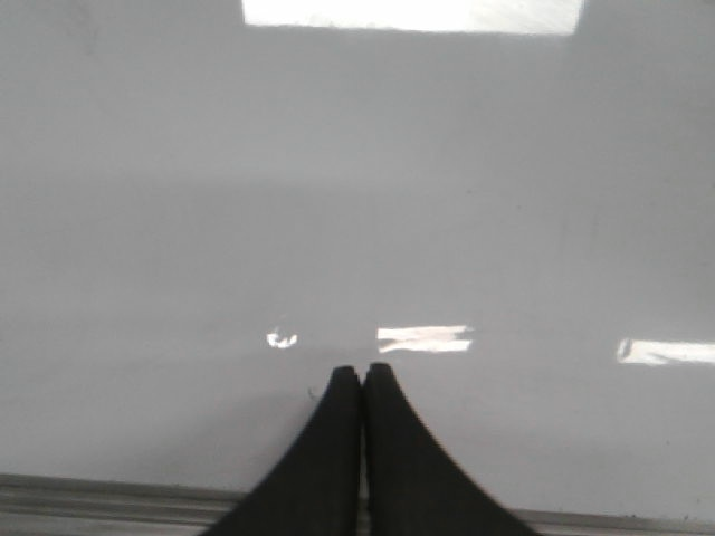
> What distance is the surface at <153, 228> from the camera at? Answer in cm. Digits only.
14.9
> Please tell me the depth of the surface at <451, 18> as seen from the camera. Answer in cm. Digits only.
15.7
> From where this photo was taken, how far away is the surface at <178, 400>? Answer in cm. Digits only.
14.3
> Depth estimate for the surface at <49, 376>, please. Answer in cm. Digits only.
14.3
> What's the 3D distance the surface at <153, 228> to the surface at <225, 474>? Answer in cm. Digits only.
6.7
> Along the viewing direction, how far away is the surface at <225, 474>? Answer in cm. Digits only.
14.0
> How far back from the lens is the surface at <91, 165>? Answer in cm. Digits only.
15.1
